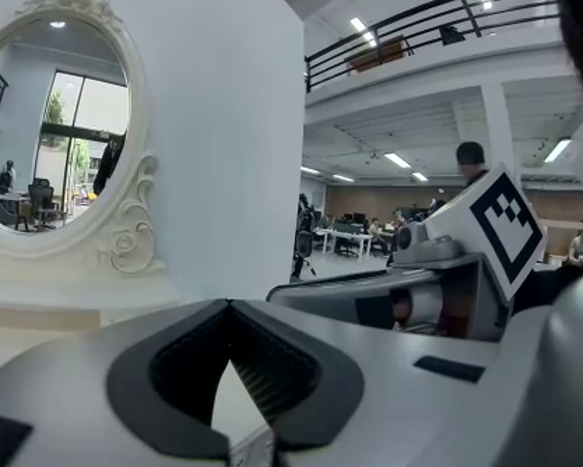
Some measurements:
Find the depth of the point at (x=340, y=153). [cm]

441.1

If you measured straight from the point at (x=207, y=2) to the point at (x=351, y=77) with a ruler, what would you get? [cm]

283.8

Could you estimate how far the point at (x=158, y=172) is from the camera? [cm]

44.9

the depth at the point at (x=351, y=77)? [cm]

256.6

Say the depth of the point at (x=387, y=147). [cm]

429.0

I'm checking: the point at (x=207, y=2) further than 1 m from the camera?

No.

